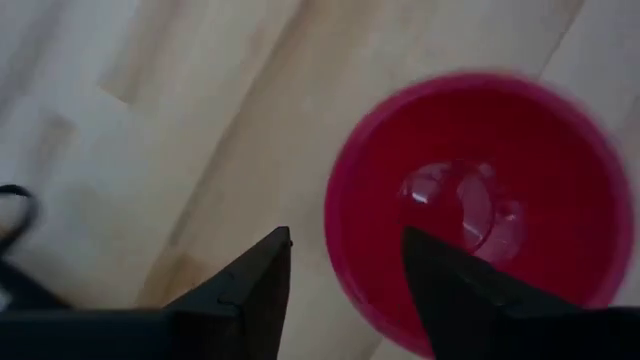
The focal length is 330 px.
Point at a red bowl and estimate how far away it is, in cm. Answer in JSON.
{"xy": [476, 161], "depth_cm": 17.8}
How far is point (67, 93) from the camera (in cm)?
21.4
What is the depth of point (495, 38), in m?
0.183
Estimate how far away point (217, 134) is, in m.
0.202
